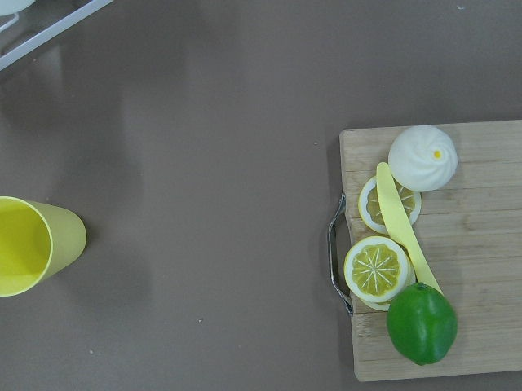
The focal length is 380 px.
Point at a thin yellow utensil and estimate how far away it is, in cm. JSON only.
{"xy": [397, 224], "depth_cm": 34.9}
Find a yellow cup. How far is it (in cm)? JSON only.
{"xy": [42, 252], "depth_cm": 37.5}
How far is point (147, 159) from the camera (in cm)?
37.6
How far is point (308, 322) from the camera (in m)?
0.372
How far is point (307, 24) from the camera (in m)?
0.379
